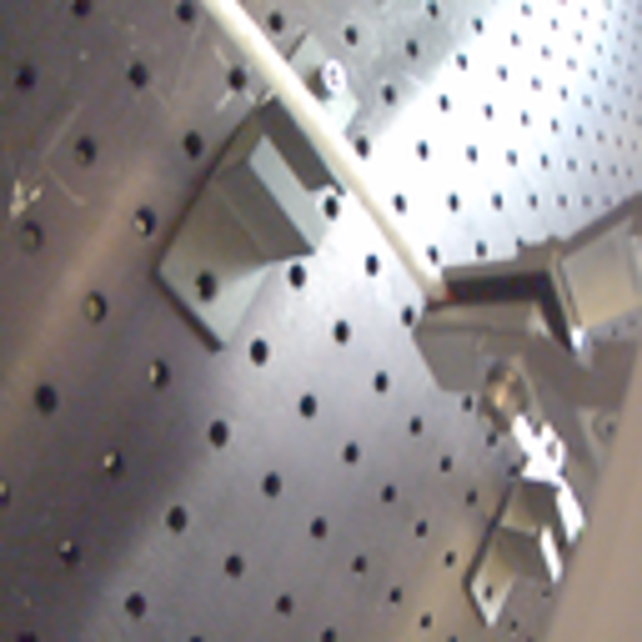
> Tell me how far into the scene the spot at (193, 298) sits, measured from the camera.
15.5 cm
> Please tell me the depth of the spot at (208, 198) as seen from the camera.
15.7 cm
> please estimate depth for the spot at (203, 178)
16.0 cm
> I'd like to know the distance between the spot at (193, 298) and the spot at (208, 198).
2.4 cm
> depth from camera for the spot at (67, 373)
13.5 cm
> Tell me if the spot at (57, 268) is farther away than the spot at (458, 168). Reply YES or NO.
NO
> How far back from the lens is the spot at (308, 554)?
18.4 cm
